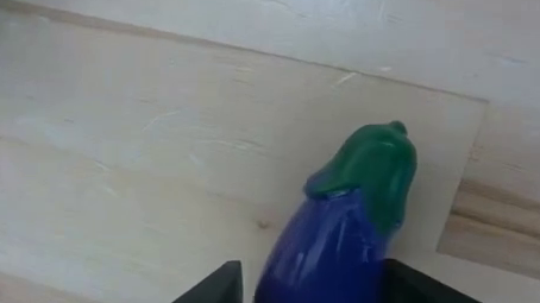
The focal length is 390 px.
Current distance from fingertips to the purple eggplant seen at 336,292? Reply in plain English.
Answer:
Around 1.8 centimetres to the purple eggplant seen at 336,292.
